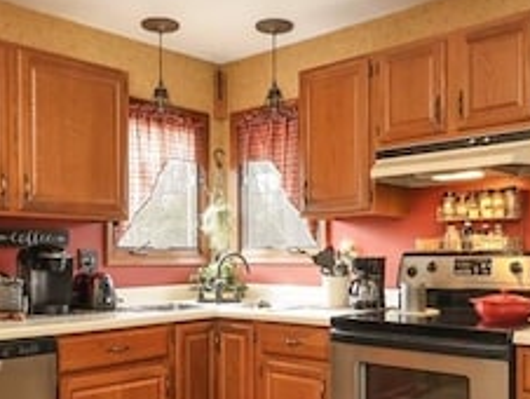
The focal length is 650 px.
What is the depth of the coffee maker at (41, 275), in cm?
324.4
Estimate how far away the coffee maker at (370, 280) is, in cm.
347.2
